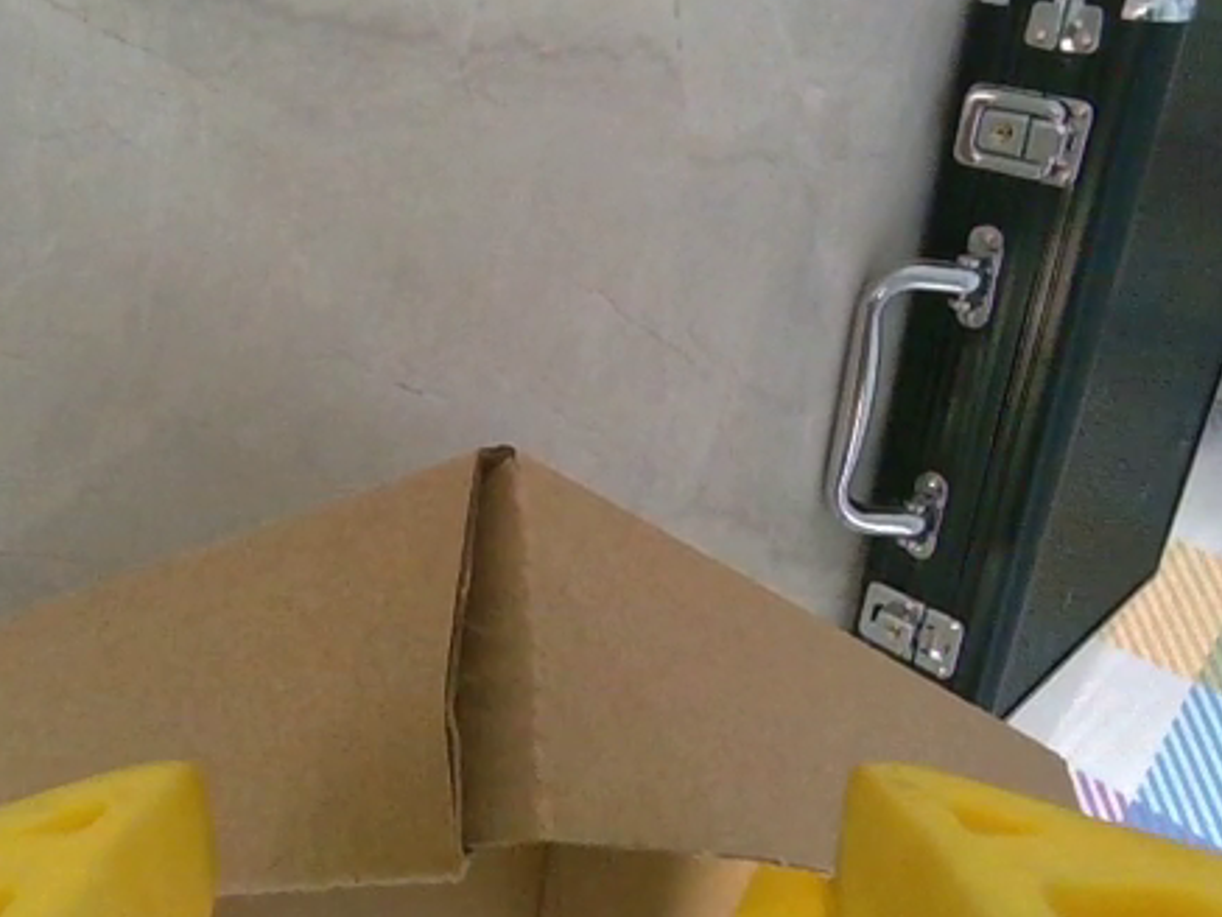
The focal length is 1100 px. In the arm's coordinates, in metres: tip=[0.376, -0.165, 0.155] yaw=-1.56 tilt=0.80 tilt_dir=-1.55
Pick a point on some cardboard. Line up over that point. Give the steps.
Cardboard: at (487, 722)
Going straight down, the gripper lands at: (475, 783)
Offset right in the image ≈ 0.004 m
Offset up in the image ≈ 0.004 m
Image right, in the arm's axes = (cos(yaw), sin(yaw)) = (cos(-1.56), sin(-1.56)) = (0.011, -1.000)
Image up, in the arm's axes = (-sin(yaw), cos(yaw)) = (1.000, 0.011)
Move = offset right * image right + offset up * image up = 0.004 * (0.011, -1.000) + 0.004 * (1.000, 0.011) = (0.004, -0.004) m
Target = tip + move = (0.376, -0.165) + (0.004, -0.004) = (0.380, -0.169) m
Length of the move = sqrt(0.004^2 + (-0.004)^2) = 0.006 m
Already lined up (within 0.02 m)? 0.006 < 0.02, so yes
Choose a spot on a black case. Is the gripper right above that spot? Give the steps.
Black case: at (1052, 417)
Going straight down, the gripper lands at: (475, 783)
Offset right in the image ≈ 0.317 m
Offset up in the image ≈ -0.094 m, after correcting for the viewing angle (in raw pixels, the point is above the landing spot)
Image right, in the arm's axes = (cos(yaw), sin(yaw)) = (cos(-1.56), sin(-1.56)) = (0.011, -1.000)
Image up, in the arm's axes = (-sin(yaw), cos(yaw)) = (1.000, 0.011)
Move = offset right * image right + offset up * image up = 0.317 * (0.011, -1.000) + (-0.094) * (1.000, 0.011) = (-0.091, -0.318) m
Target = tip + move = (0.376, -0.165) + (-0.091, -0.318) = (0.285, -0.483) m
Length of the move = sqrt((-0.091)^2 + (-0.318)^2) = 0.331 m
Lined up (within 0.02 m)? 0.331 >= 0.02, so no
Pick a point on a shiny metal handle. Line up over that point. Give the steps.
Shiny metal handle: at (966, 278)
Going straight down, the gripper lands at: (475, 783)
Offset right in the image ≈ 0.304 m
Offset up in the image ≈ -0.049 m, after correcting for the viewing angle (in raw pixels, the point is above the landing spot)
Image right, in the arm's axes = (cos(yaw), sin(yaw)) = (cos(-1.56), sin(-1.56)) = (0.011, -1.000)
Image up, in the arm's axes = (-sin(yaw), cos(yaw)) = (1.000, 0.011)
Move = offset right * image right + offset up * image up = 0.304 * (0.011, -1.000) + (-0.049) * (1.000, 0.011) = (-0.046, -0.305) m
Target = tip + move = (0.376, -0.165) + (-0.046, -0.305) = (0.330, -0.470) m
Length of the move = sqrt((-0.046)^2 + (-0.305)^2) = 0.308 m
Already lined up (within 0.02 m)? 0.308 >= 0.02, so no
